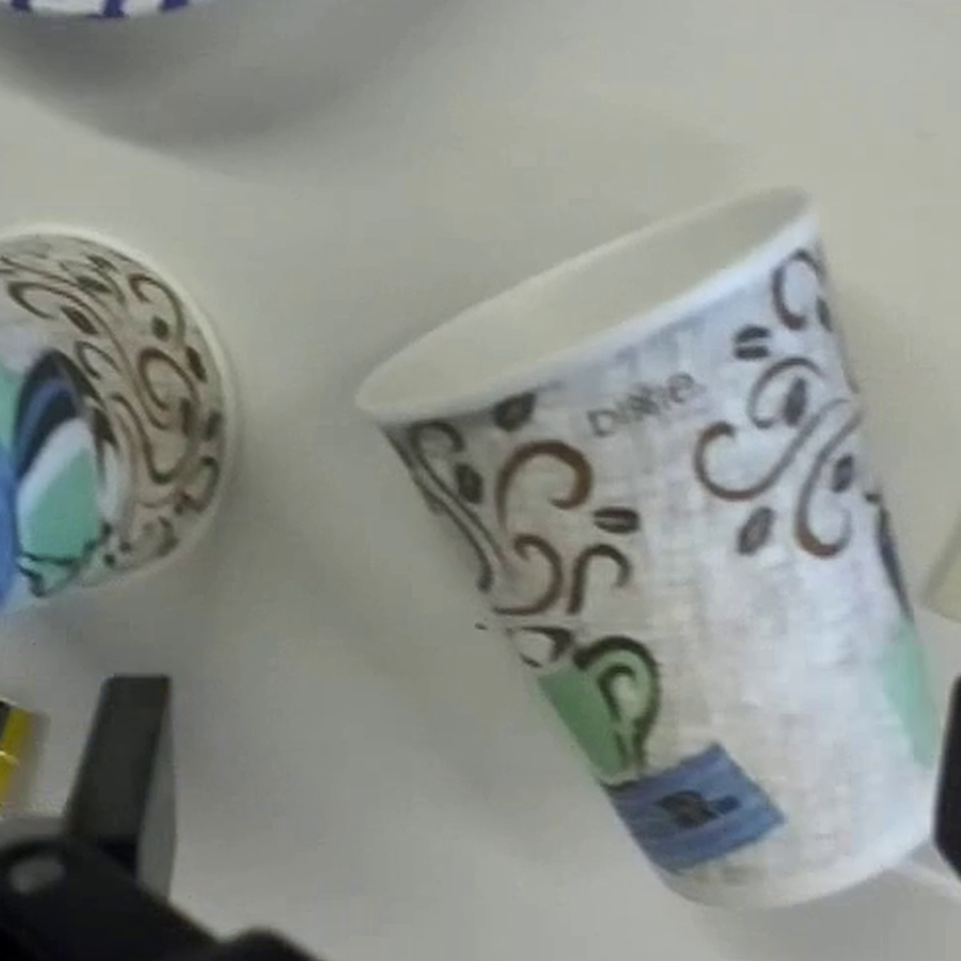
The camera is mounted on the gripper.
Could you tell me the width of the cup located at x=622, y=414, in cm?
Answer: 7 cm
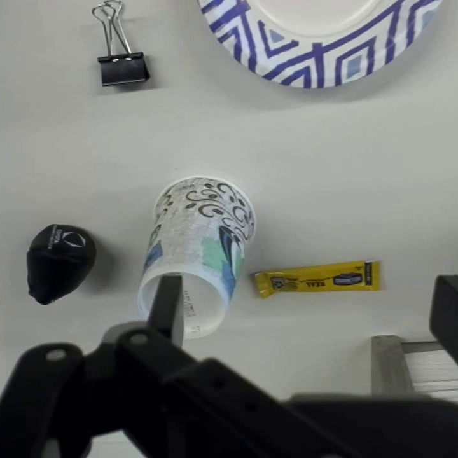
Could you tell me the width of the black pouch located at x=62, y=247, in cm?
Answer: 5 cm
